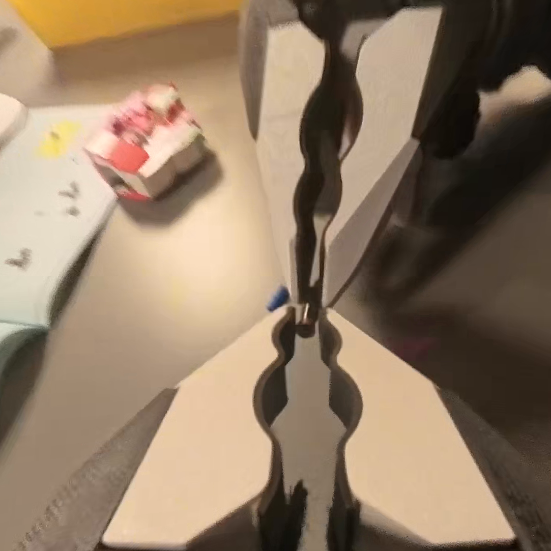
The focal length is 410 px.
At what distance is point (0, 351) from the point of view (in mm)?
214

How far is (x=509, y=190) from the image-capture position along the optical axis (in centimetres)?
22.2

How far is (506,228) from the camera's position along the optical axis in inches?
8.15

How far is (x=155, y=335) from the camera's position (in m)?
0.22

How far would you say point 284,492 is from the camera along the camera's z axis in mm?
149

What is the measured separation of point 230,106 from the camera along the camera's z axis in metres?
0.33

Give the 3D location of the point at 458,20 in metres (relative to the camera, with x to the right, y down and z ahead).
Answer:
(0.060, -0.079, 0.145)

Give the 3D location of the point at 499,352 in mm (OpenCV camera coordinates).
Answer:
(99, 35, 168)

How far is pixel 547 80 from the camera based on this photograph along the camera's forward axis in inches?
10.42

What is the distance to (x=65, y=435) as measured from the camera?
197mm

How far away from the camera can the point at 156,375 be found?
206mm
